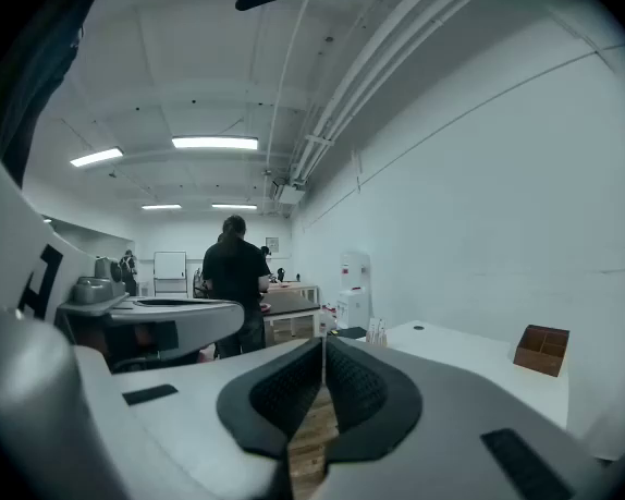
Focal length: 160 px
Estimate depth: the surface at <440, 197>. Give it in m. 0.98
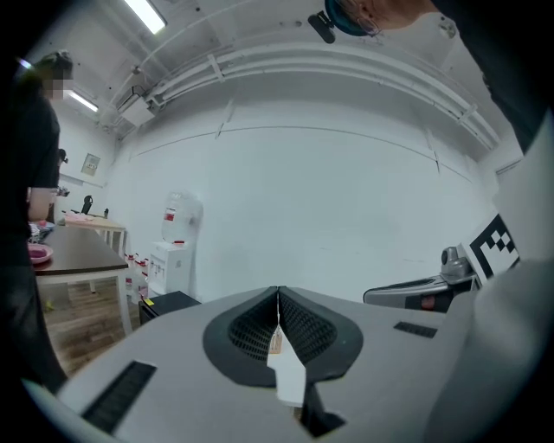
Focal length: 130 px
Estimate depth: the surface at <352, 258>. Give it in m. 0.89
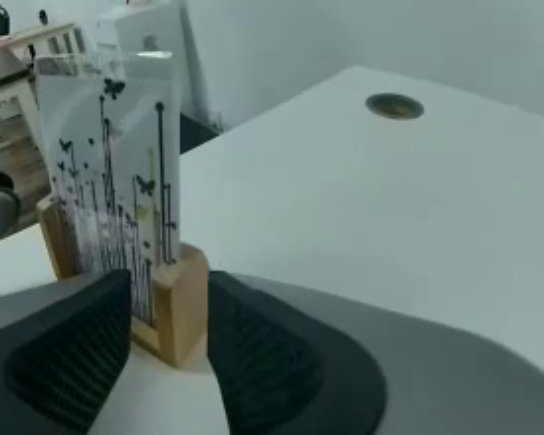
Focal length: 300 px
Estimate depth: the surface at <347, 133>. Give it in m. 0.32
